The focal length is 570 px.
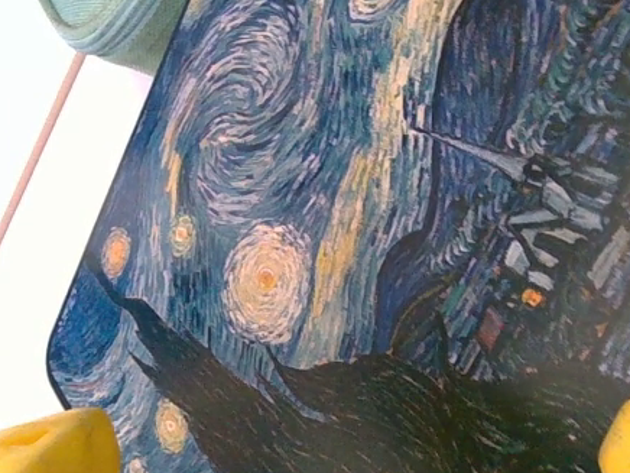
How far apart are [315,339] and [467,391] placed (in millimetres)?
39

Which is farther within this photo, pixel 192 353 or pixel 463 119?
pixel 192 353

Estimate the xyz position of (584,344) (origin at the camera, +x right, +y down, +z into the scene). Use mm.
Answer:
(46, 19, 94)

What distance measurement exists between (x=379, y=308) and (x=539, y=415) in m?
0.039

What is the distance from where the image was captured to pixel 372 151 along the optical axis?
0.423 feet

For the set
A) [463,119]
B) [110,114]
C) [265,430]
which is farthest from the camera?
[110,114]

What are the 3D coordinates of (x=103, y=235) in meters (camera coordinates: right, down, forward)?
(-0.072, -0.001, 0.199)

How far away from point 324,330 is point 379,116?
0.051 meters

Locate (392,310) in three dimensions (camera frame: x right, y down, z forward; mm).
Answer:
(17, 16, 121)

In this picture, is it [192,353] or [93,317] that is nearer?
[192,353]

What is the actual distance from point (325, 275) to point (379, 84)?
0.151 ft

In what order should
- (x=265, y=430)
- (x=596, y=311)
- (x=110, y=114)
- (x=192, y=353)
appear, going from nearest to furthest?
(x=596, y=311) < (x=265, y=430) < (x=192, y=353) < (x=110, y=114)

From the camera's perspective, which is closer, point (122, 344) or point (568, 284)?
point (568, 284)

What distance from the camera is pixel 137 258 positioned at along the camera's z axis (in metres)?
0.184

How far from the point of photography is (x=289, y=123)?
0.145 meters

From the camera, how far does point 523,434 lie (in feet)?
0.325

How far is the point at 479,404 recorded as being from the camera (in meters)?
0.105

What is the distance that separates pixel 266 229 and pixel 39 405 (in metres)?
0.331

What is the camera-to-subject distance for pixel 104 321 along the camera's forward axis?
7.56 inches

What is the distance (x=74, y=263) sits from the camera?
398 millimetres

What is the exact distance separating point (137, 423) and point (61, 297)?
0.261m

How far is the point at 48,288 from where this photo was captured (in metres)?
0.418

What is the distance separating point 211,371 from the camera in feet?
0.509
